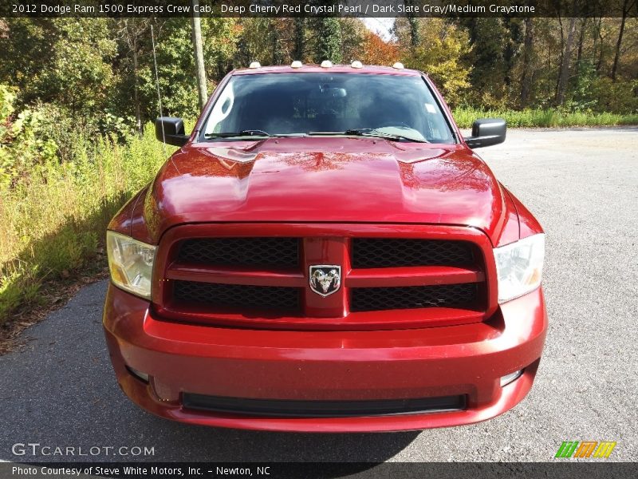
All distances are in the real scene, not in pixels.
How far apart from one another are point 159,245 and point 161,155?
6.13 metres

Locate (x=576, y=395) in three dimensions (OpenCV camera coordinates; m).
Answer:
(1.40, 0.85, 2.60)

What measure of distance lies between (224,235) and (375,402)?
82 centimetres

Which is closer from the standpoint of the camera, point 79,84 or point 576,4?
point 79,84

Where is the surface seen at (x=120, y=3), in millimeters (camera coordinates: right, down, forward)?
(-11527, -13652, 27578)

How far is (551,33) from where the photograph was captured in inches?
1729

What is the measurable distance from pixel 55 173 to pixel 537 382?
19.1ft

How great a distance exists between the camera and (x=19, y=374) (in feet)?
9.32

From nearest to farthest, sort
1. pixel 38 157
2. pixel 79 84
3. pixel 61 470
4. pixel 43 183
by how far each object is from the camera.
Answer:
pixel 61 470
pixel 43 183
pixel 38 157
pixel 79 84

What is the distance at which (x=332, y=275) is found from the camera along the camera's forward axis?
1728 mm

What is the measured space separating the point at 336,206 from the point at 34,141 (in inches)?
254

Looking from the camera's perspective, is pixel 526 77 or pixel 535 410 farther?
pixel 526 77

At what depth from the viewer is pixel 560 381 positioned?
107 inches

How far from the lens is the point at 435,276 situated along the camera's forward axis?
177 centimetres

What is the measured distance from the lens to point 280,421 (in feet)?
5.71

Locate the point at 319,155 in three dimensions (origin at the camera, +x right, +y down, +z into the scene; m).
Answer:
(0.00, -0.41, 2.35)

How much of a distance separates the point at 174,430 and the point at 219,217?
122 cm

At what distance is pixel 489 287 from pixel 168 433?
5.42 feet

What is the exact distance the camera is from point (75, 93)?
81.0 ft

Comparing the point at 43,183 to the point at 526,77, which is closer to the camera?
the point at 43,183

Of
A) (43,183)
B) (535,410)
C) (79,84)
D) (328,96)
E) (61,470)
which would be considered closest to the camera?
(61,470)

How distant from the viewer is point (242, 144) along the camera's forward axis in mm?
2762

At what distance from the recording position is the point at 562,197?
7.39m
